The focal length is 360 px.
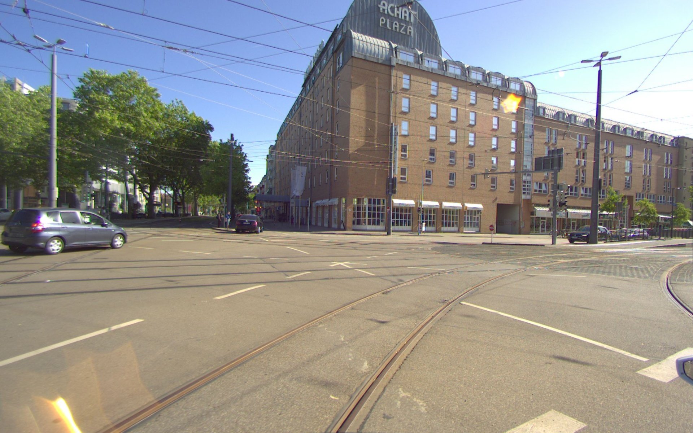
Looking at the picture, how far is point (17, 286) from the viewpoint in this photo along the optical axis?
6.98 m

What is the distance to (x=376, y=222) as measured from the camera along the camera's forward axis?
1961 inches

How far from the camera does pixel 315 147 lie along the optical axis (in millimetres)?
55407

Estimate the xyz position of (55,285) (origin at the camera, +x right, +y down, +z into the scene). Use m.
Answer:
(-5.90, 1.28, 7.14)

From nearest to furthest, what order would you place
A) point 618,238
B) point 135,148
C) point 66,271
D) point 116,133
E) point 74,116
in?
1. point 66,271
2. point 618,238
3. point 116,133
4. point 74,116
5. point 135,148

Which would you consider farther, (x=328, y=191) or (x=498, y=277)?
(x=328, y=191)

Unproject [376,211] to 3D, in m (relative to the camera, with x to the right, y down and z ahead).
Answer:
(3.94, -0.99, 49.98)

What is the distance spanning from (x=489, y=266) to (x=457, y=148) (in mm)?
38389

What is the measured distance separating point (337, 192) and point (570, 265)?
106 ft

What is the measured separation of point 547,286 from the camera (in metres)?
8.49

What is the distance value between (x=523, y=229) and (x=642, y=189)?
3311 cm

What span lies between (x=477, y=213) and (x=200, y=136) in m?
44.5

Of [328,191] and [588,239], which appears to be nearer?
[588,239]

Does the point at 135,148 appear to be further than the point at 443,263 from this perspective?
Yes

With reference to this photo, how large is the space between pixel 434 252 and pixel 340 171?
27.3 meters

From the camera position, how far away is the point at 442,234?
4393 cm

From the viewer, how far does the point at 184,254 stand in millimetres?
13076

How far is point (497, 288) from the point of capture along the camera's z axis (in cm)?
817

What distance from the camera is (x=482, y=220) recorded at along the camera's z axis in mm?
50298

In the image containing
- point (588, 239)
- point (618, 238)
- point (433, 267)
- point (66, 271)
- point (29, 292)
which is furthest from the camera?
point (618, 238)

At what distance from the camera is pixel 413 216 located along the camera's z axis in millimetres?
44945

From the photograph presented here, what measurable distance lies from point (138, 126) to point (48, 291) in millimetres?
47705

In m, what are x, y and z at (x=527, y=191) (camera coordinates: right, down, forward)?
(27.42, -4.04, 54.56)
